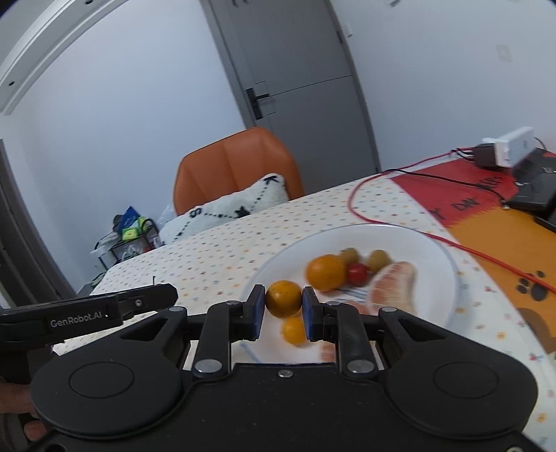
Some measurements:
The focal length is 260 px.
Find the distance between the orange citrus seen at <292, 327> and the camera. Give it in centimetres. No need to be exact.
Depth: 22 cm.

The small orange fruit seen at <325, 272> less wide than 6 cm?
yes

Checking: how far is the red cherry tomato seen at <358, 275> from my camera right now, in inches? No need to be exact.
Somewhere near 10 in.

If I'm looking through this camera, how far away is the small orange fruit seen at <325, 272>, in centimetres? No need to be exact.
About 25 cm from the camera.

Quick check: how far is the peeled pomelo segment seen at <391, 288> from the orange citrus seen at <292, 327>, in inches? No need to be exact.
Close to 4 in.

